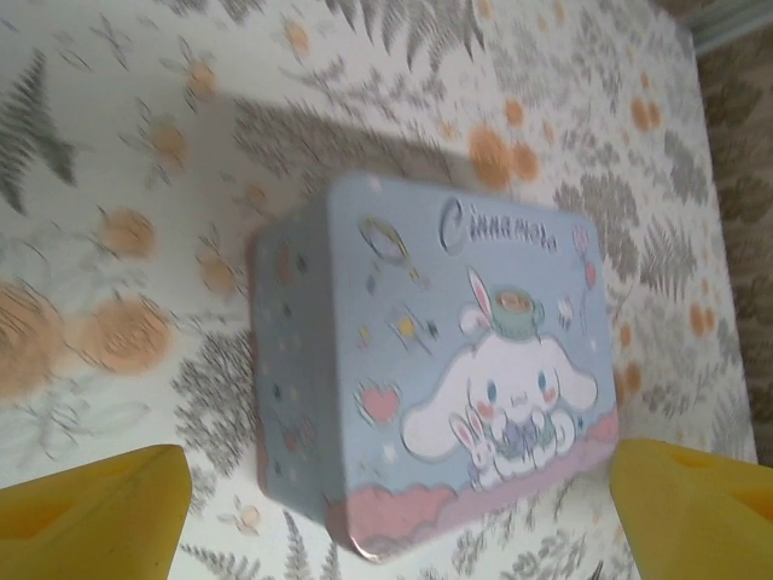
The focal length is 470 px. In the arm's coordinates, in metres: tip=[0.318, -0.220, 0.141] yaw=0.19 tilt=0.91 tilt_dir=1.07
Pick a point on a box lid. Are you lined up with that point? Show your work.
Box lid: pixel (435, 363)
Going straight down, the gripper lands at: (201, 426)
Gap right in the picture ~ 0.058 m
Gap up in the picture ~ 0.023 m
Picture right, in the arm's axes = (cos(yaw), sin(yaw)) = (cos(0.19), sin(0.19)) = (0.982, 0.189)
Picture up, in the arm's axes = (-sin(yaw), cos(yaw)) = (-0.189, 0.982)
Move = gap right * picture right + gap up * picture up = 0.058 * (0.982, 0.189) + 0.023 * (-0.189, 0.982) = (0.053, 0.034) m
New position = tip + move = (0.318, -0.220) + (0.053, 0.034) = (0.371, -0.186) m
Distance to move = sqrt(0.053**2 + 0.034**2) = 0.063 m
Lined up (within 0.02 m)? 0.063 >= 0.02, so no
